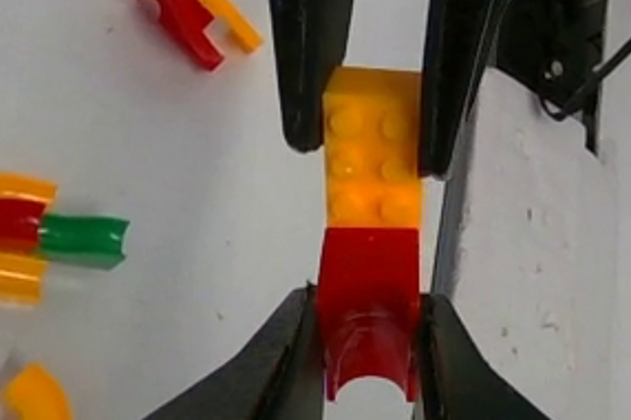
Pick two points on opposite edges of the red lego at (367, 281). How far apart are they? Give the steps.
Real size ~ 2.3 cm
Opposite edges: (367, 228), (367, 374)
Size in the image = 374 - 228 = 146 px
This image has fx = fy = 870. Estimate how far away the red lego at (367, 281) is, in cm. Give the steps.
Depth = focal length * real size / size in the image = 870 * 2.3 / 146 = 13.7 cm
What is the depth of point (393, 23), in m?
0.502
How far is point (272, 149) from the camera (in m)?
0.422
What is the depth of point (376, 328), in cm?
13.3
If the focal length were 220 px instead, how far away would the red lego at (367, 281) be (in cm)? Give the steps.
Depth = focal length * real size / size in the image = 220 * 2.3 / 146 = 3.5 cm
